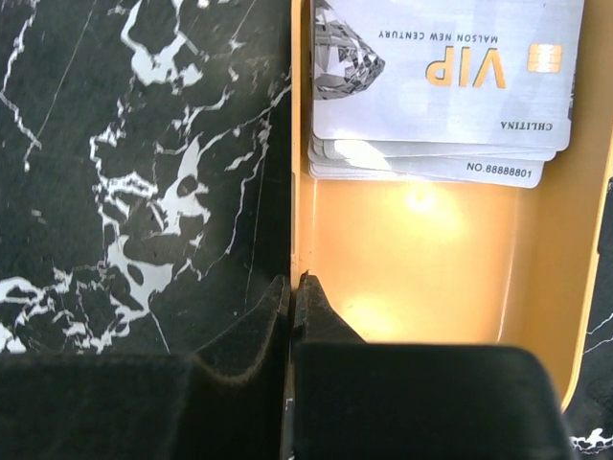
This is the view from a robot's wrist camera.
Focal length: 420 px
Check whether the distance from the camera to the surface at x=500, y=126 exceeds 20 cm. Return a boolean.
false

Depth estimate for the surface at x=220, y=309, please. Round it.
18 cm

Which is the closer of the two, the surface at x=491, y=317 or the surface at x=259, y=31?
the surface at x=259, y=31

